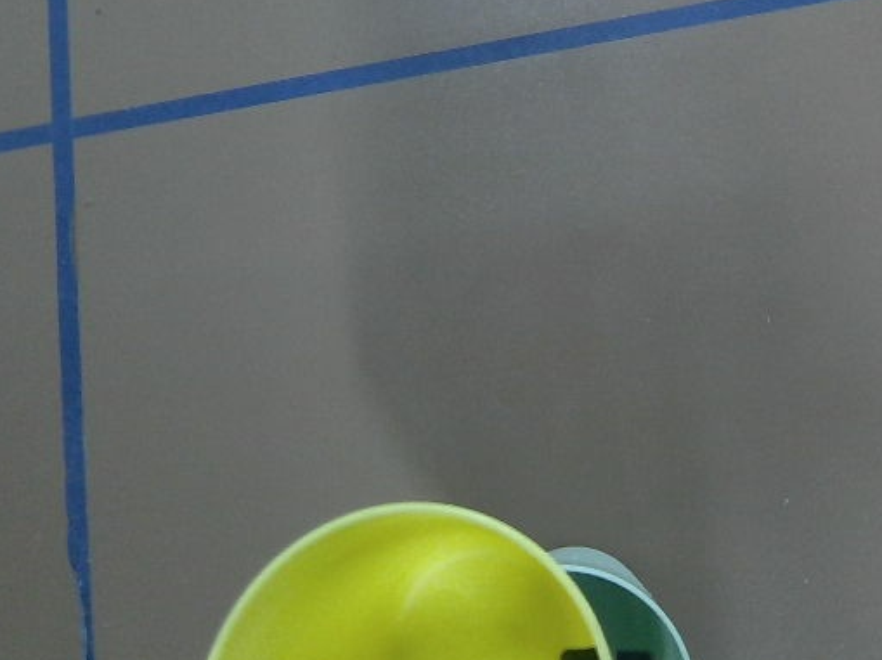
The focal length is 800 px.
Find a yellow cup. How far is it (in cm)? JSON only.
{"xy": [397, 591], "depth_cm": 20.6}
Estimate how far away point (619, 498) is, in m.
0.336
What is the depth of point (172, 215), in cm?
37.0
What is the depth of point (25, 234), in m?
0.374
